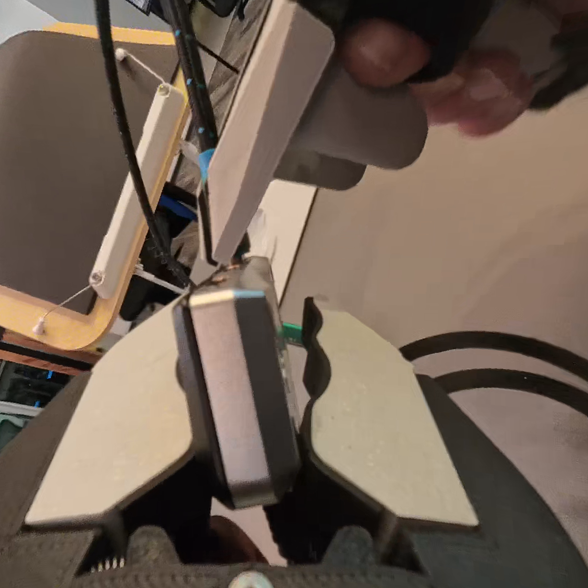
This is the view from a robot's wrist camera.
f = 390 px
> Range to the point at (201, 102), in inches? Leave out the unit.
4.8
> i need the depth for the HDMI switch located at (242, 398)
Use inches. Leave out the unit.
2.5
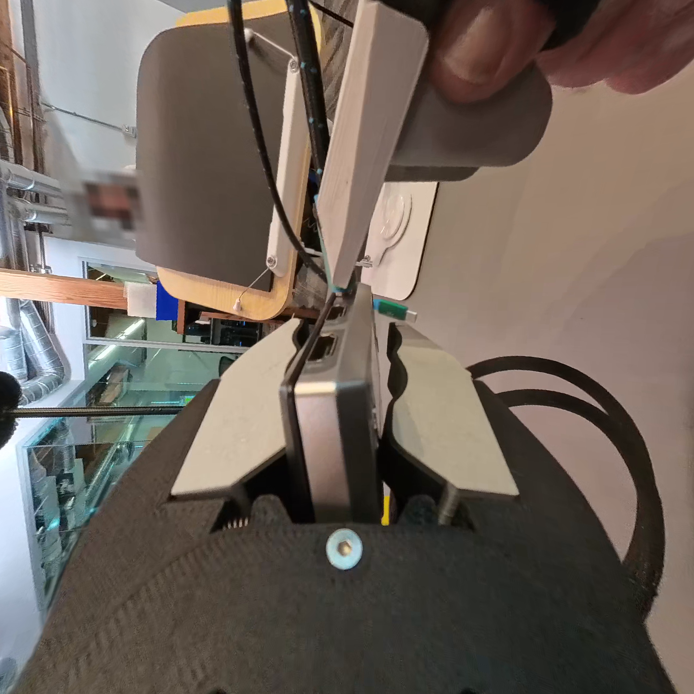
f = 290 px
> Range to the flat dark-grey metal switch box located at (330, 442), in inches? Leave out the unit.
2.4
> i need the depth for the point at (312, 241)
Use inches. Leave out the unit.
15.7
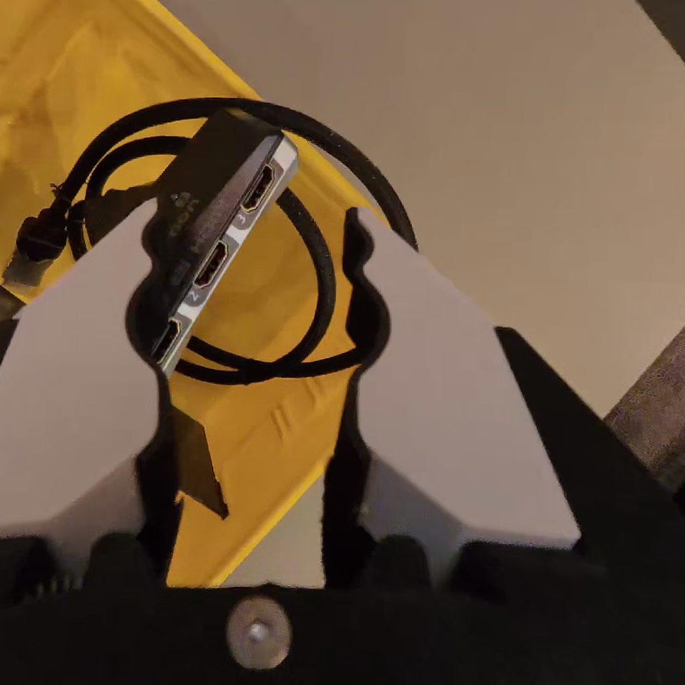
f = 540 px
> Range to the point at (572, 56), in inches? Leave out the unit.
12.6
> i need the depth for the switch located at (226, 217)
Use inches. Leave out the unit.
5.3
